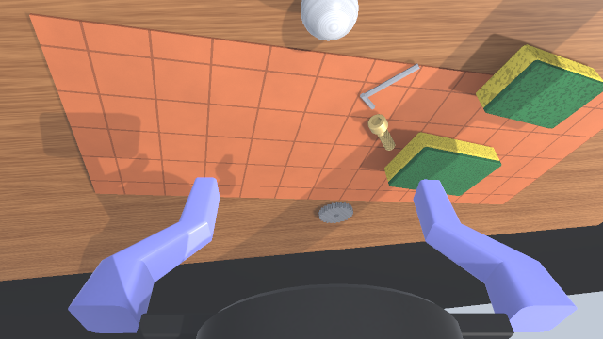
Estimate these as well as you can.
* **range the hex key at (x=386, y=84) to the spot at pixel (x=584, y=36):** 17.5 cm
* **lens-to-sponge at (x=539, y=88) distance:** 33.6 cm
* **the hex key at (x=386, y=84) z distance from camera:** 34.3 cm
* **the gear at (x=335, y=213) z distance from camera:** 54.0 cm
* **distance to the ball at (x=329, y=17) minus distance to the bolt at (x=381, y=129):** -12.9 cm
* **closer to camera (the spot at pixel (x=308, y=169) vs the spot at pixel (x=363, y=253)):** The spot at pixel (x=308, y=169)
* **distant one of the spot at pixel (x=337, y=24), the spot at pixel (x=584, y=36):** The spot at pixel (x=584, y=36)
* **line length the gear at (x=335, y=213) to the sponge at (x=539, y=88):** 29.4 cm
